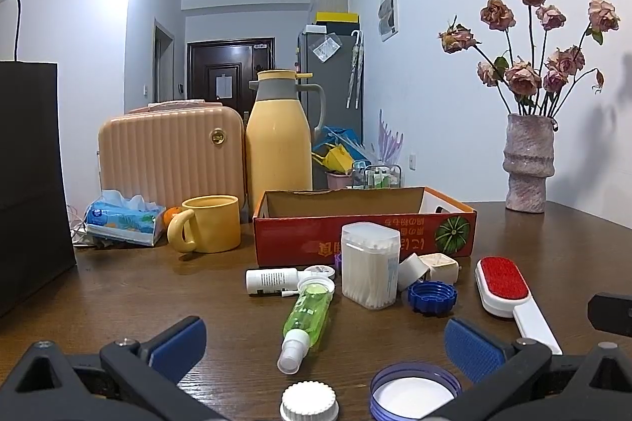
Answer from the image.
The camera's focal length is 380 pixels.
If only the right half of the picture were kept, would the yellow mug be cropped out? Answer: yes
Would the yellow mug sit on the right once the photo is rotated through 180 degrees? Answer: yes
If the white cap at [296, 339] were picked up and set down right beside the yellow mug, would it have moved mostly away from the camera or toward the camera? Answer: away from the camera
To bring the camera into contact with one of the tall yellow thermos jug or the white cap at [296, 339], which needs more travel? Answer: the tall yellow thermos jug
